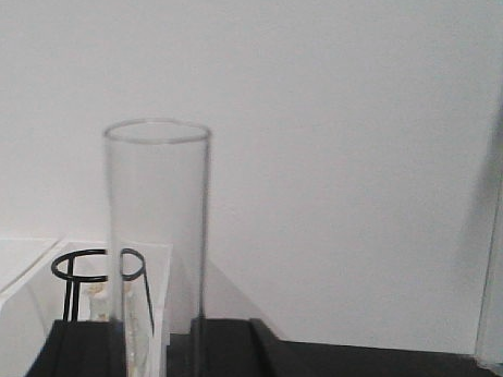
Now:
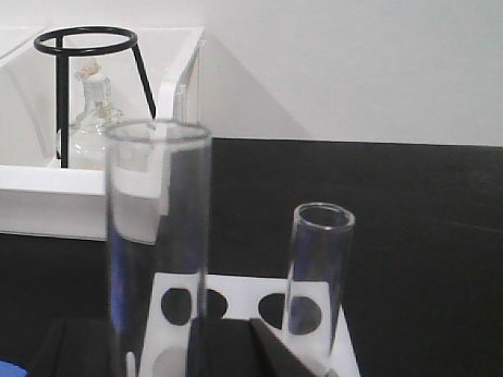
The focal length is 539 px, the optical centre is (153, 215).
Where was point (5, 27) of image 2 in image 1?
[25, 238]
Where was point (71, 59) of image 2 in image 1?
[80, 284]
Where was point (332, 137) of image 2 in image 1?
[307, 339]
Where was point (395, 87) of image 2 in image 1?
[357, 299]
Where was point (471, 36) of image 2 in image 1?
[416, 261]
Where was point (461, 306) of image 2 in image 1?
out of view
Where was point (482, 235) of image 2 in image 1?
out of view
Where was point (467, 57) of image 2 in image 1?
[414, 277]
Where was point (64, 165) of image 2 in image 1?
hidden
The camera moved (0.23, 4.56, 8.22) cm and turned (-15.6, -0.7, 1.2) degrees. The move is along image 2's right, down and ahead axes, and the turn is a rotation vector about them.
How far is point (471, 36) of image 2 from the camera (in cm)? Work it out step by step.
Same point in image 1: (416, 261)
Lens distortion: small
Without the rotation = (416, 261) rotated by (15.6, 0.7, -1.2) degrees = (428, 107)
Disparity in y = 107 − 36 = 71 px
Pixels from centre = 107 − 215 = -108 px
Depth = (focal length × move down − pixels from centre × move ahead) / disparity = (539 × 4.56 − (-108) × 8.22) / 71 = (2457.84 − (-887.76)) / 71 = 3345.6 / 71 = 47.1 cm
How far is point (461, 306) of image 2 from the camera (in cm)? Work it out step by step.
Same point in image 1: out of view, so can't triangulate
Depth ≈ 33.1 cm
